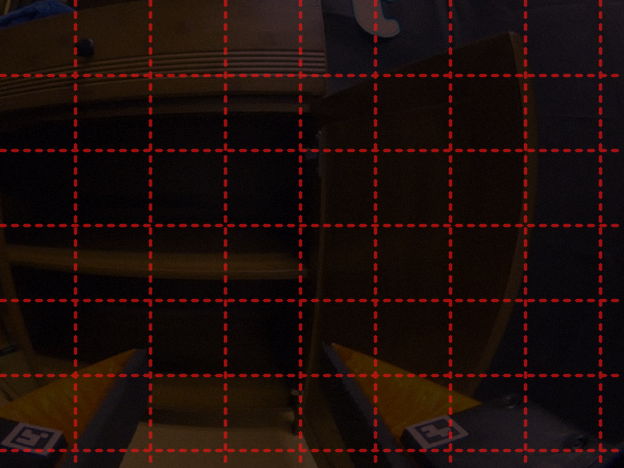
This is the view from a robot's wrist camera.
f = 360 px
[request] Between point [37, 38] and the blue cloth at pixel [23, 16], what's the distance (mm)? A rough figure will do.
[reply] 99 mm
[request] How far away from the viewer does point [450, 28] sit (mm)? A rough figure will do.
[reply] 998 mm
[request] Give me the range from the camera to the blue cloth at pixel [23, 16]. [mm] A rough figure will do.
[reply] 276 mm
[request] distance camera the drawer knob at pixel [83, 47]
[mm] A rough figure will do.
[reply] 279 mm
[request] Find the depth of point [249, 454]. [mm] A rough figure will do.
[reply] 476 mm
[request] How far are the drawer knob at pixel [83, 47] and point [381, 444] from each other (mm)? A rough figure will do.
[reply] 457 mm
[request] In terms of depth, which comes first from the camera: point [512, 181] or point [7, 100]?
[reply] Point [512, 181]
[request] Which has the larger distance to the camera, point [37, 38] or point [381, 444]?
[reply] Point [37, 38]
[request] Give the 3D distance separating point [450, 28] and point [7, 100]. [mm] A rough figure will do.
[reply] 1327 mm
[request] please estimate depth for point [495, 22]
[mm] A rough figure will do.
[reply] 854 mm
